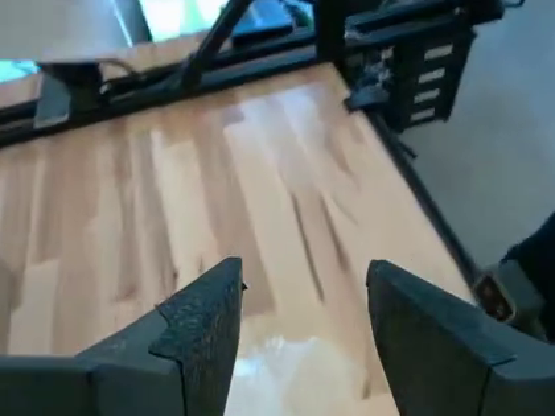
Q1. How far is pixel [77, 73] from me, looking through this camera? No need to be exact. Use a full sentence.
A1. The distance from the camera to pixel [77, 73] comes out to 581 millimeters.

Q2. How far is pixel [471, 110] from me, looking through this camera? No need to be exact. Use a full sentence.
A2. The distance from the camera to pixel [471, 110] comes out to 1365 millimeters.

Q3. How far is pixel [534, 56] from me, looking through this camera? No need to be exact. Use a full sentence.
A3. The distance from the camera to pixel [534, 56] comes out to 1489 millimeters.

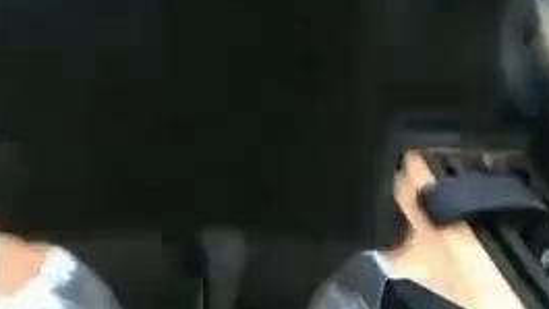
Q4. How far is pixel [369, 162] from me, looking through this camera? No need to be exact. Use a full sentence.
A4. The distance from the camera to pixel [369, 162] comes out to 89 millimeters.

Q5. How far is pixel [543, 117] from me, looking through this camera? No need to be exact. Use a full sentence.
A5. The distance from the camera to pixel [543, 117] comes out to 94 millimeters.

Q6. How far is pixel [450, 83] from me, looking through this camera? No need to be exact. Use a full sentence.
A6. The distance from the camera to pixel [450, 83] comes out to 86 millimeters.

